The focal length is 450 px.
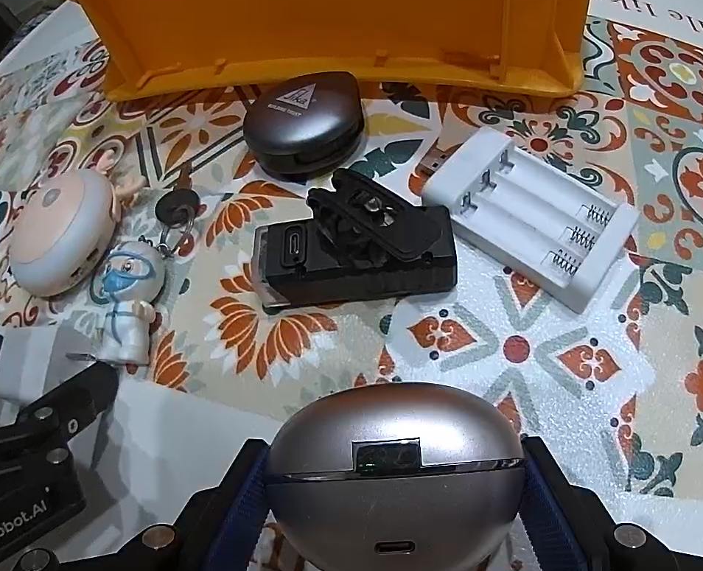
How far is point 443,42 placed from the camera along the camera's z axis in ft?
0.641

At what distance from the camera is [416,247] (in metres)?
0.119

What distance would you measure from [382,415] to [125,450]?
12.1 centimetres

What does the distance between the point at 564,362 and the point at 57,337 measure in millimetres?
200

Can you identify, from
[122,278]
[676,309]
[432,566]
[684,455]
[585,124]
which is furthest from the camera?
[585,124]

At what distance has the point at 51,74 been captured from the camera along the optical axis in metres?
0.361

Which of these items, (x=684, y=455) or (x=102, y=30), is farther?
(x=102, y=30)

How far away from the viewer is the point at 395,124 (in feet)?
0.688

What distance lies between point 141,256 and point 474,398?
5.51 inches

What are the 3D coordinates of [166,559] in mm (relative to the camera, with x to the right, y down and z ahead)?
(-34, 46, 64)

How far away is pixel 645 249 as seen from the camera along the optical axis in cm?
15.7

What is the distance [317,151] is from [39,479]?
0.158 m

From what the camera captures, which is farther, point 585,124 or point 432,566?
point 585,124

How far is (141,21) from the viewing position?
0.211 metres

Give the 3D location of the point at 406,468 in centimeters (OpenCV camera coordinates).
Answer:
(1.1, 3.8, 8.9)

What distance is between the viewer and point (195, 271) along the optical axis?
0.624 ft

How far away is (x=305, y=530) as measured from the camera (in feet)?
0.304

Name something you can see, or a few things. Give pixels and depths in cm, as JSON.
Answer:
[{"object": "dark round case", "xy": [303, 127], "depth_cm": 18.3}]
